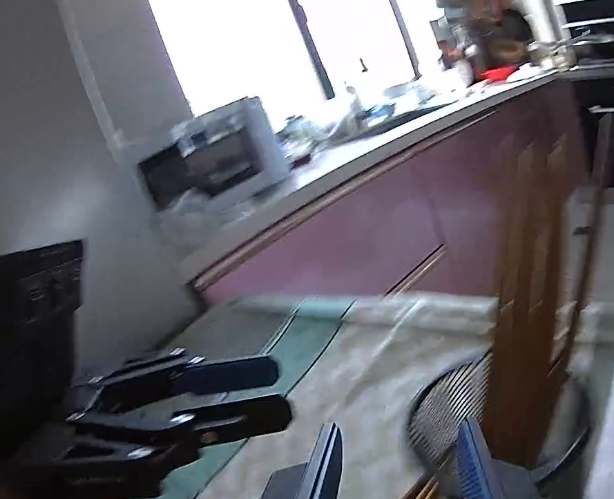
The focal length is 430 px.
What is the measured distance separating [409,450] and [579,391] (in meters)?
0.14

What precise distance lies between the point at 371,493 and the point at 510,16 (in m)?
2.92

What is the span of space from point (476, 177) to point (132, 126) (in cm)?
118.1

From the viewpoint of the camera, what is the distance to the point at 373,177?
3.581 ft

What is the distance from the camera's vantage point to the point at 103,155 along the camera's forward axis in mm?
618

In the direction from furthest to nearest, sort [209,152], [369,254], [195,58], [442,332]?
[195,58], [369,254], [209,152], [442,332]

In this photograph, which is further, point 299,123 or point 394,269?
point 299,123

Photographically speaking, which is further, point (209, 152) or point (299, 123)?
point (299, 123)

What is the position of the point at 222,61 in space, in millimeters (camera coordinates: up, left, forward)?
(758, 367, 1570)

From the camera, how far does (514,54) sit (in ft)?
7.49

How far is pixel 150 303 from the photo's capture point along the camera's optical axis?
664 mm

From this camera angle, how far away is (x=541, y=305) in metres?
0.17

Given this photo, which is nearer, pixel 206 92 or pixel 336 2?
pixel 206 92

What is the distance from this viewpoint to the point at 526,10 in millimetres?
2225

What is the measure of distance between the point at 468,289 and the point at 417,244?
0.33 metres

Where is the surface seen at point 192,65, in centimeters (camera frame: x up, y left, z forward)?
(71.2, 46.3, 148.8)

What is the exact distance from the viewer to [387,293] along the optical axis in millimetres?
1123

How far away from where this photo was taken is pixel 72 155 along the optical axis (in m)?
0.58

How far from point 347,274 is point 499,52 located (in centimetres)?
216.8

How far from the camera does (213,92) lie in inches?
60.99

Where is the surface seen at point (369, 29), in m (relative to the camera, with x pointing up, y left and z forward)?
(1.225, -0.273, 2.105)

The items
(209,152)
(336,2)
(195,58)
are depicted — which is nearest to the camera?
(209,152)

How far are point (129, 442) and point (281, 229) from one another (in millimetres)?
774
